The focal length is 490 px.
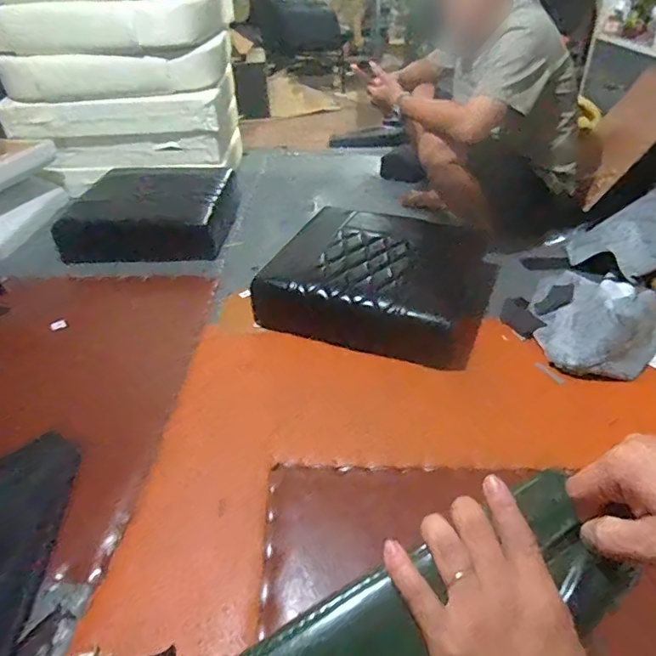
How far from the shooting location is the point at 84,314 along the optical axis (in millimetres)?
1371

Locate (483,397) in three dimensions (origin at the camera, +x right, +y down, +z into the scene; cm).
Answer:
(35.3, 15.8, 112.4)

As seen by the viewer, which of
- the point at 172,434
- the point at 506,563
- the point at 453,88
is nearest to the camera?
the point at 506,563

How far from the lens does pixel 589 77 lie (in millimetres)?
1835

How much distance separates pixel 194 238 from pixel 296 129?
1300mm

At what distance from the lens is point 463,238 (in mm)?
1482

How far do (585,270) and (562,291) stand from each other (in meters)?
0.18

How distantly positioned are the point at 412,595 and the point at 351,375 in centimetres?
89.1

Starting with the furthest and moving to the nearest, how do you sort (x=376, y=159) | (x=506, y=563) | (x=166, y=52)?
(x=376, y=159) → (x=166, y=52) → (x=506, y=563)

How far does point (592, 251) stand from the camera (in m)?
1.39

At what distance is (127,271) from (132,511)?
93.6 cm

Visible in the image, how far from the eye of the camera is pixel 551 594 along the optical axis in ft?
0.96

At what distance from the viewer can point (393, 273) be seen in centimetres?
124.2

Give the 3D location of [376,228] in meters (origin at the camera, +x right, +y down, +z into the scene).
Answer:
(0.141, -0.294, 1.452)

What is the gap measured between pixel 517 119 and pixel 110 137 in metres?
1.51

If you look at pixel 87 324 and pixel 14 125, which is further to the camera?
pixel 14 125

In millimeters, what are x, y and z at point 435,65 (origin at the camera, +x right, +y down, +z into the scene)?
(329, -806, 1511)

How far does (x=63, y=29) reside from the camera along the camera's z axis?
5.776ft

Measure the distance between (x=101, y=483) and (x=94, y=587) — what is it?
19.2 centimetres

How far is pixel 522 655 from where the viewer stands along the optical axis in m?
0.27

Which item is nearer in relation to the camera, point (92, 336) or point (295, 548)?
point (295, 548)

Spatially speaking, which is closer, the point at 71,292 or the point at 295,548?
the point at 295,548

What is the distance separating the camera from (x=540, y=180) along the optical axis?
142.4 centimetres
